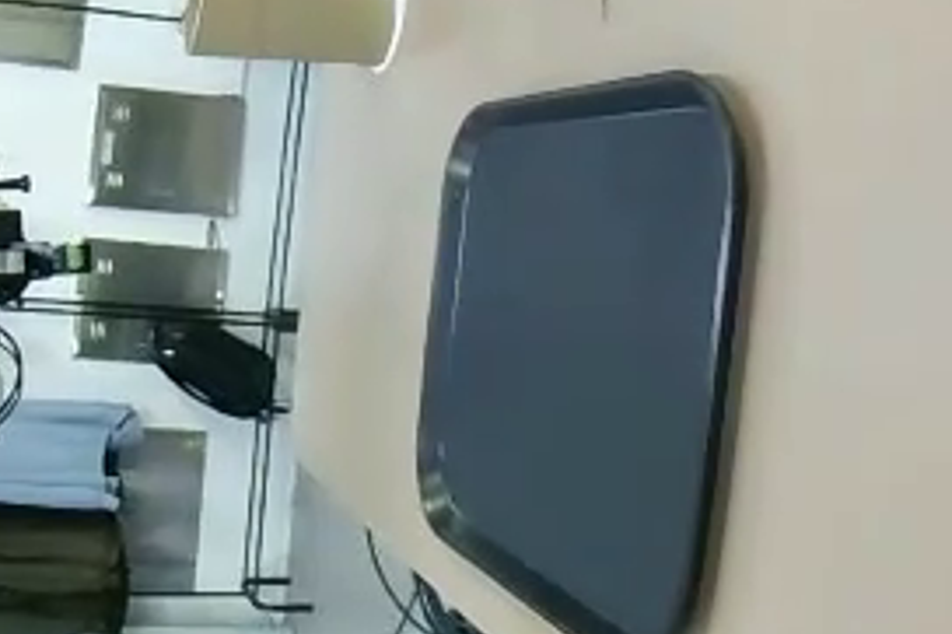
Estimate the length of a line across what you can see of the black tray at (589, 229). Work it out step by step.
Actual span ≈ 26.2 cm
Edges: (553, 619), (604, 85)
Span in pixels = sqrt((604 - 553)^2 + (619 - 85)^2) = 536 px
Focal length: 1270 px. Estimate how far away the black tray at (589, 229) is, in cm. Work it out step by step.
Distance = focal length * actual span / span in pixels = 1270 * 26.2 / 536 = 62.1 cm
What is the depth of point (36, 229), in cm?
409.9
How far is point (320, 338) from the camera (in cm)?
111.6
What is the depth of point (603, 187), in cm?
61.5
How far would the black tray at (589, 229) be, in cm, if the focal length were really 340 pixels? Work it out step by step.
Distance = focal length * actual span / span in pixels = 340 * 26.2 / 536 = 16.6 cm
